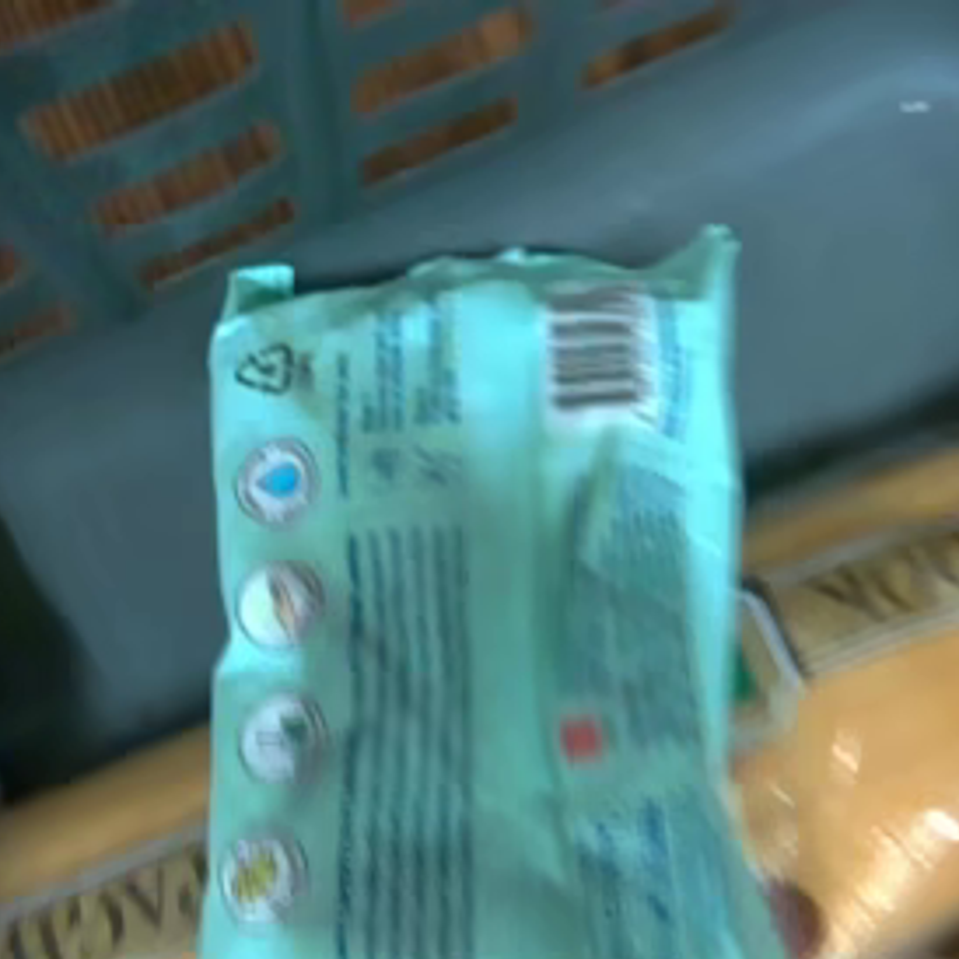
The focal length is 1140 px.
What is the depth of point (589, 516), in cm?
15.8
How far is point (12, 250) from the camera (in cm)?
14.4
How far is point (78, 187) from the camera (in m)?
0.137
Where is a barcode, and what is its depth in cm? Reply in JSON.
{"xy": [596, 316], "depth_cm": 16.3}
